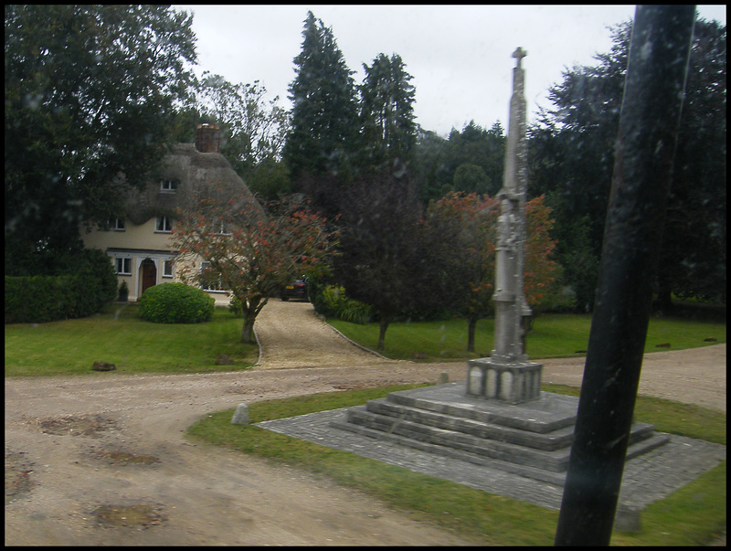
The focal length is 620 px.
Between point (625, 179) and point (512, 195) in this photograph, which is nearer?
point (625, 179)

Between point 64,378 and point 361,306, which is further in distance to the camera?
point 361,306

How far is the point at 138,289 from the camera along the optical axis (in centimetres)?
3681

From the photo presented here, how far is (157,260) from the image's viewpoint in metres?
36.3

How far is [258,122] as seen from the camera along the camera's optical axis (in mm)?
52688

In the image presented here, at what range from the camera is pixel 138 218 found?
36094 millimetres

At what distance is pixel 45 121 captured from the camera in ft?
86.2

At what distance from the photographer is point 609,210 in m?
4.45

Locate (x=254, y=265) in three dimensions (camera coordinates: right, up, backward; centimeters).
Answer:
(-375, 34, -2102)

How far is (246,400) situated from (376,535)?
25.3 ft

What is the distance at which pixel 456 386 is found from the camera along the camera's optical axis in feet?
39.0

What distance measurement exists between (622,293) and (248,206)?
1926 cm

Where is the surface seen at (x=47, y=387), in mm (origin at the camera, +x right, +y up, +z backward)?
(-6904, -2437, -13492)

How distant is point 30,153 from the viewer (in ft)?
88.8

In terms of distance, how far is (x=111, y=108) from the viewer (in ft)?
93.9

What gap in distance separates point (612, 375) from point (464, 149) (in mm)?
48448

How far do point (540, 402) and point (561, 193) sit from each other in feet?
77.9

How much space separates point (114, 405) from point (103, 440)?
9.24 feet

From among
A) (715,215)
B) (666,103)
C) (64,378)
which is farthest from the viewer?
(715,215)

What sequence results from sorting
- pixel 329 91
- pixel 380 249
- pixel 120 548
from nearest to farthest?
1. pixel 120 548
2. pixel 380 249
3. pixel 329 91

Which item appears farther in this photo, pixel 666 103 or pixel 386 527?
pixel 386 527

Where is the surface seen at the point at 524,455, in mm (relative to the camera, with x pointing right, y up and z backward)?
(2122, -2395, -8281)

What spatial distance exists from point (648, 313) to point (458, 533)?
2839 millimetres
